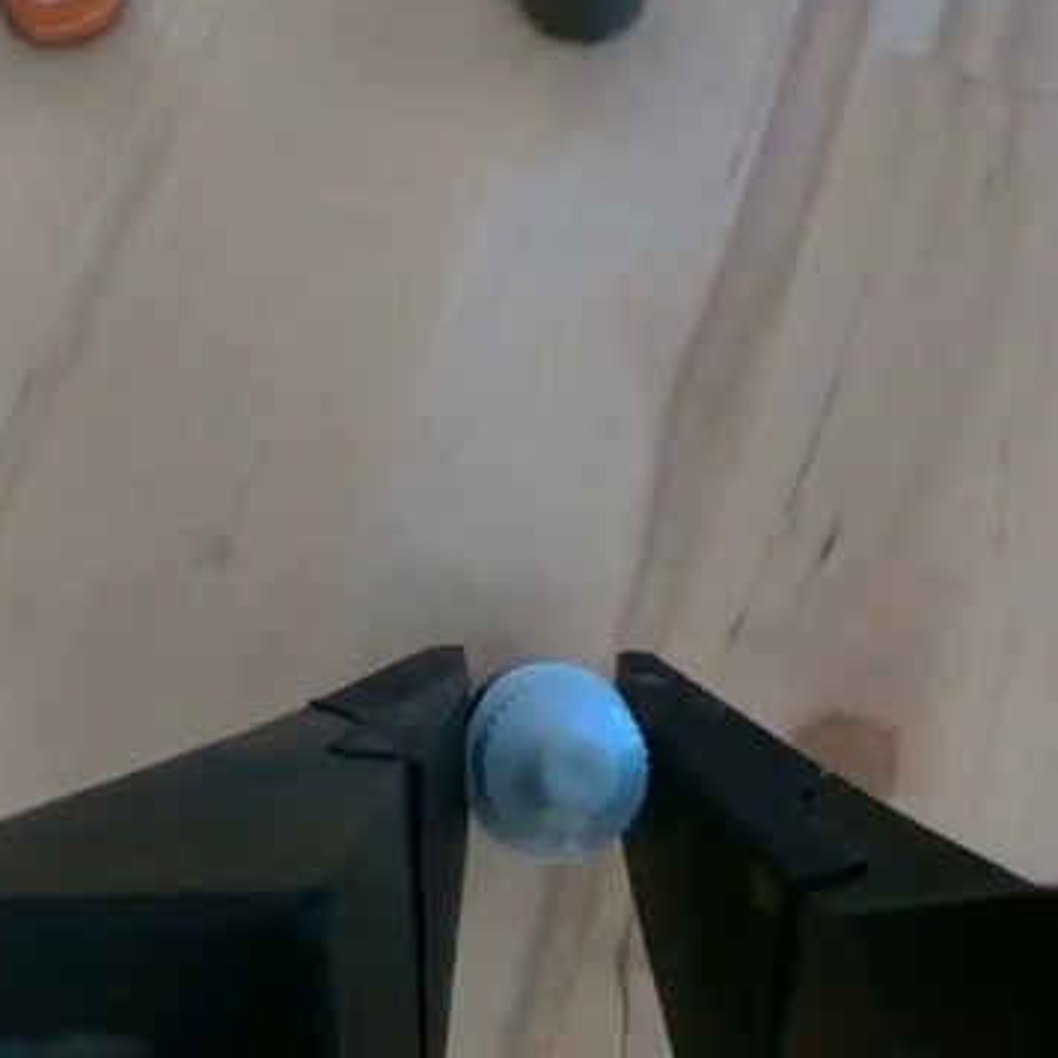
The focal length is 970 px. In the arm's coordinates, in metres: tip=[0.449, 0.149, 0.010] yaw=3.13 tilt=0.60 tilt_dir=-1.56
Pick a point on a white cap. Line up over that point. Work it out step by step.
White cap: pixel (551, 753)
Spot straight below the gripper: (551, 691)
Offset right in the picture ~ -0.002 m
Offset up in the picture ~ -0.007 m
Picture right, in the arm's axes = (cos(yaw), sin(yaw)) = (cos(3.13), sin(3.13)) = (-1.000, 0.012)
Picture up, in the arm's axes = (-sin(yaw), cos(yaw)) = (-0.012, -1.000)
Move = offset right * picture right + offset up * picture up = -0.002 * (-1.000, 0.012) + (-0.007) * (-0.012, -1.000) = (0.002, 0.007) m
Goal = tip + move = (0.449, 0.149) + (0.002, 0.007) = (0.451, 0.156) m
Distance to move = sqrt(0.002**2 + 0.007**2) = 0.007 m
Lined up before the move (within 0.02 m)? 0.007 < 0.02, so yes
